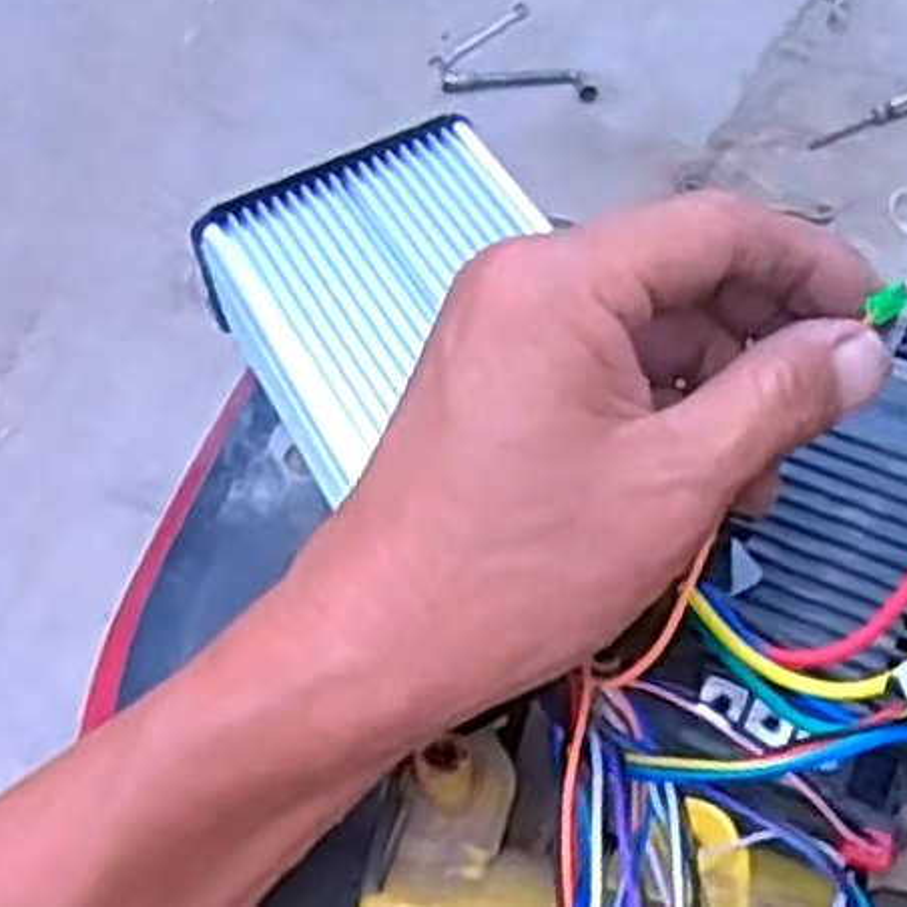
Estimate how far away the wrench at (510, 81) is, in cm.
150.8
